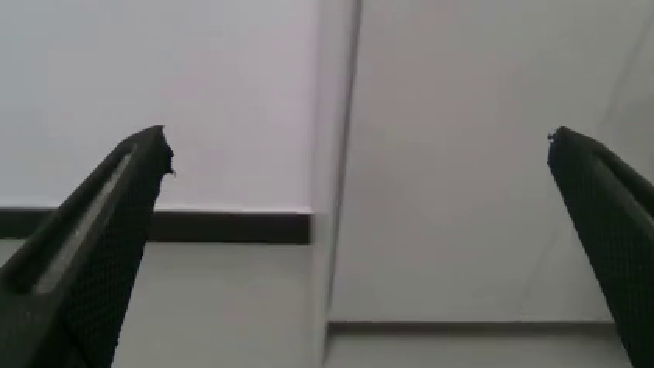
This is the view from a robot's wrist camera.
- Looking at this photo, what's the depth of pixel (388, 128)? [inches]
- The camera is 17.1 inches from pixel (388, 128).
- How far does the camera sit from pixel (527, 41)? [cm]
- Pixel (527, 41) sits about 39.3 centimeters away.
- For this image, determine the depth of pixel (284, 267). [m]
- About 0.813 meters.
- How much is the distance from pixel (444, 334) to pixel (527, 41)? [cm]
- Somewhere around 47.4 centimeters.
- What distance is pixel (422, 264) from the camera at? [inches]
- The camera is 21.8 inches from pixel (422, 264).
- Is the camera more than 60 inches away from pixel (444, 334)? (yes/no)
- no
